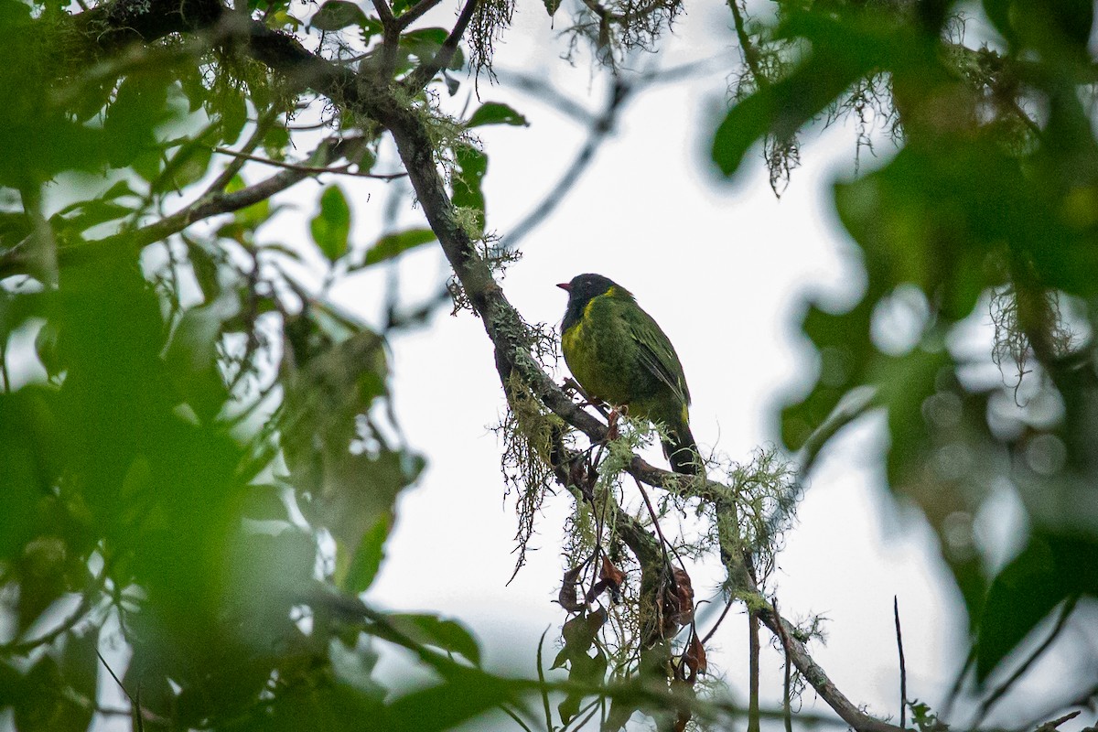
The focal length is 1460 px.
(1) Could you tell me the width of the thin twig seen at (307, 169)?
Solution: approximately 0.3 cm
